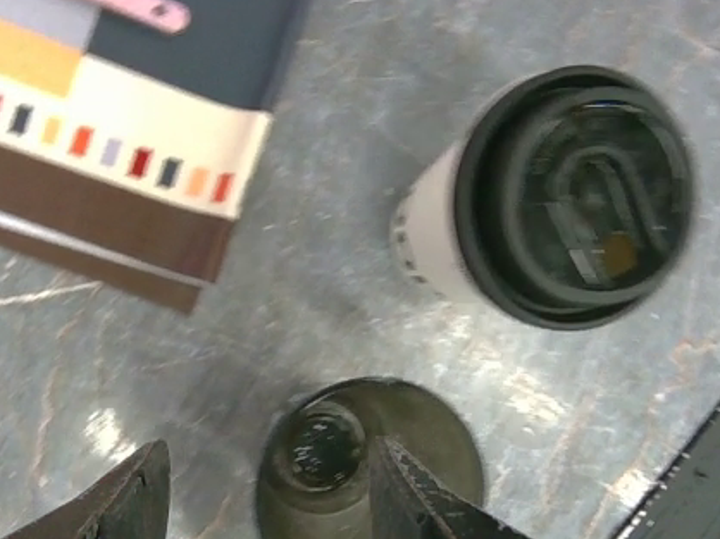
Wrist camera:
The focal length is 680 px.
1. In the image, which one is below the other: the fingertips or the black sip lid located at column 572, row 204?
the fingertips
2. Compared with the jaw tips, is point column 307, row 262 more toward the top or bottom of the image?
top
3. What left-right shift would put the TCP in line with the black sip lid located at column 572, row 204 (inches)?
3.9 in right
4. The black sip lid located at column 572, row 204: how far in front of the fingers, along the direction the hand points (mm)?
101 mm
